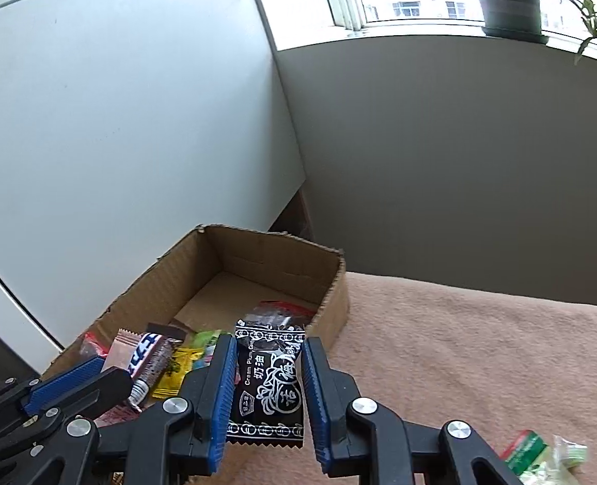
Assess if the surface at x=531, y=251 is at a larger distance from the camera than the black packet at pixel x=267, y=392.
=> yes
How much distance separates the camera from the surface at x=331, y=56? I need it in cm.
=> Maybe 54.4 centimeters.
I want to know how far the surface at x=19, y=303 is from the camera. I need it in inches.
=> I'd say 8.3 inches.
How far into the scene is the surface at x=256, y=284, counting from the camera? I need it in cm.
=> About 30.9 centimeters.
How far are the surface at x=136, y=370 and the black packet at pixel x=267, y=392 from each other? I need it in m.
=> Close to 0.132 meters.
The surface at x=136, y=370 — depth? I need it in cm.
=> It's 17.9 centimeters away.
